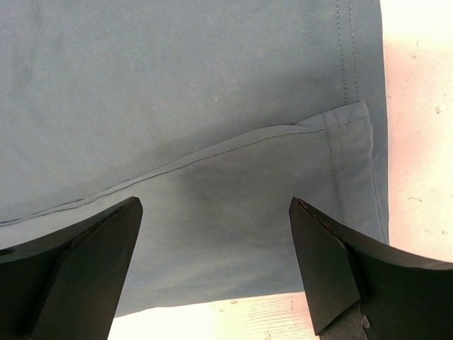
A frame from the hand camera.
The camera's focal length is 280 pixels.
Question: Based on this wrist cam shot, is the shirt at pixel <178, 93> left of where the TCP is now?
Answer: Yep

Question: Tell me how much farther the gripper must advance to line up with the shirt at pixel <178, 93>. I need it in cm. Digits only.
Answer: 6.8

